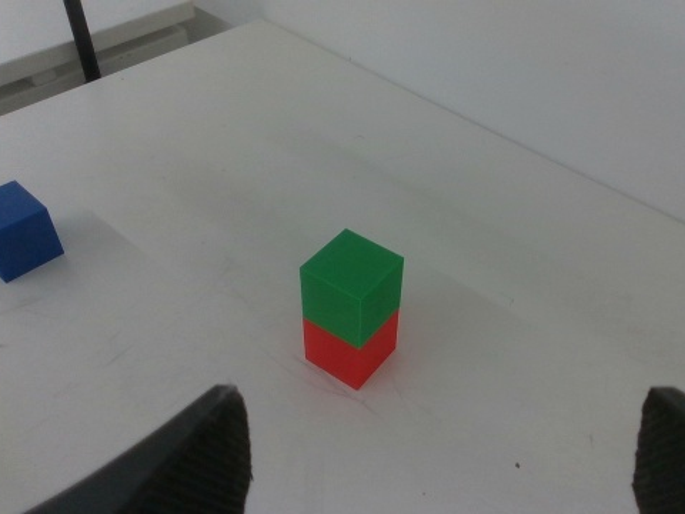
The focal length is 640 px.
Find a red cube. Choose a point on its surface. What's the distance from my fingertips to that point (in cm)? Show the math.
Where the fingertips would meet: pixel (448, 427), depth ≈ 11.9 cm
Red cube: pixel (353, 351), depth ≈ 45.0 cm
Forward = object depth - fingertip depth = 45.0 - 11.9 = 33.1 cm
Right of the fingertips ≈ -4.8 cm
Down from the fingertips ≈ 3.6 cm
Total distance = sqrt(forward^2 + right^2 + down^2) = sqrt(33.1^2 + (-4.8)^2 + 3.6^2) = 33.6 cm
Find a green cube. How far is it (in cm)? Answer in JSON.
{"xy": [353, 287], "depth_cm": 41.5}
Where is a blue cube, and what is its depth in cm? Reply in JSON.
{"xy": [9, 230], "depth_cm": 50.8}
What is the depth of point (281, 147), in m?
0.68
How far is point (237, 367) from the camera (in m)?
0.49
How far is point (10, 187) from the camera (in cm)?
53.2
